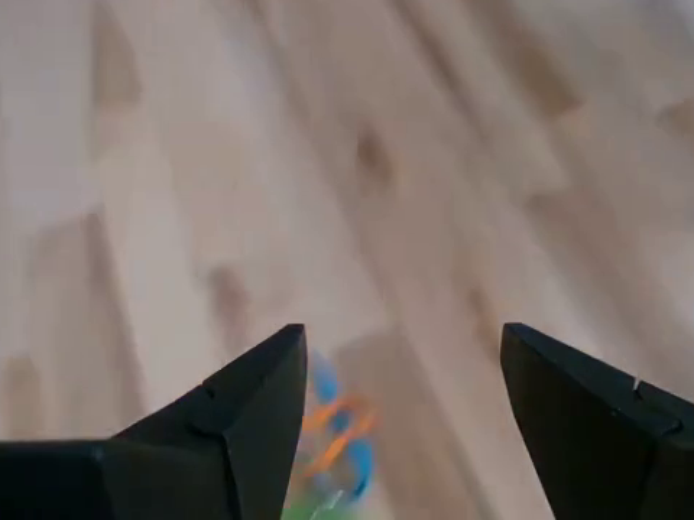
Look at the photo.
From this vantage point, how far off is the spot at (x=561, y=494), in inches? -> Approx. 3.1 in
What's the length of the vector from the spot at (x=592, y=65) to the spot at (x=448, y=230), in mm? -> Approx. 177 mm
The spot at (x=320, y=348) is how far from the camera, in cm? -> Approx. 23.6 cm
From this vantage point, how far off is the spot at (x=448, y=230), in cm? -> Approx. 26.5 cm
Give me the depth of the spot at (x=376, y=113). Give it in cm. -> Approx. 29.8 cm
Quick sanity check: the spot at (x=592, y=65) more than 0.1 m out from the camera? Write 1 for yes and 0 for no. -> 1
